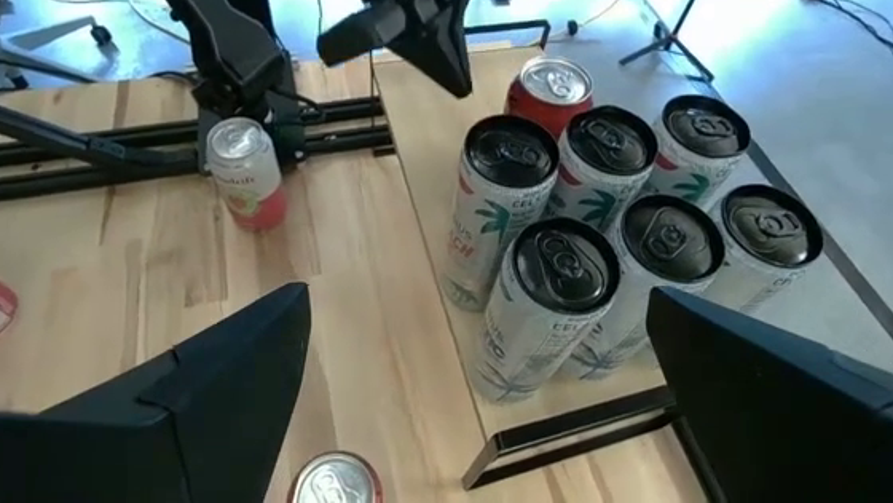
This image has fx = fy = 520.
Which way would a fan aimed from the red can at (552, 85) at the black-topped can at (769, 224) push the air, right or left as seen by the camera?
Right
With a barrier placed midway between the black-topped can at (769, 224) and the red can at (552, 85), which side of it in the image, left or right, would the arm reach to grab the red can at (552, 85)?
Left
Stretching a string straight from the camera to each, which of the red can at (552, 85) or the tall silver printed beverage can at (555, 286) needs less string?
The tall silver printed beverage can
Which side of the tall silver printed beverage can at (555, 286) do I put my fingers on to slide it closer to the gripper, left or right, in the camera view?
Right
